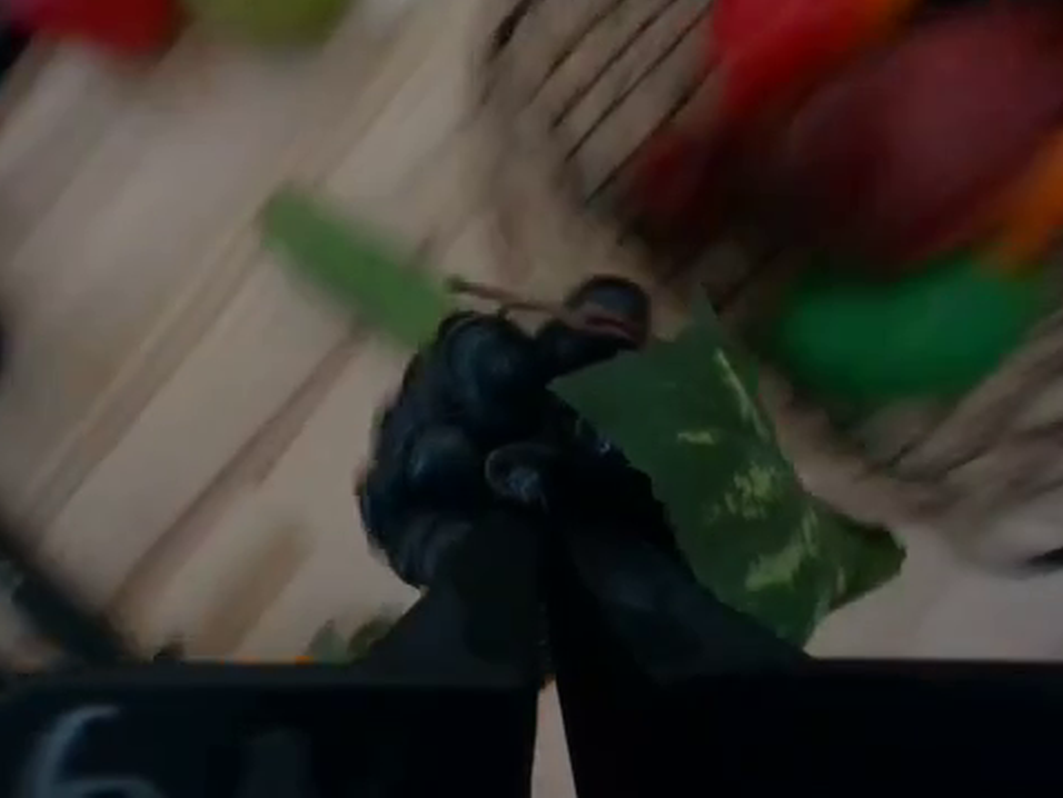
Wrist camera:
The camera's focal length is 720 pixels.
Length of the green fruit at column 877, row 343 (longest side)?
4in

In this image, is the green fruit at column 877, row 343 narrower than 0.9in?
no

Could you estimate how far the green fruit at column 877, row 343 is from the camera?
10in

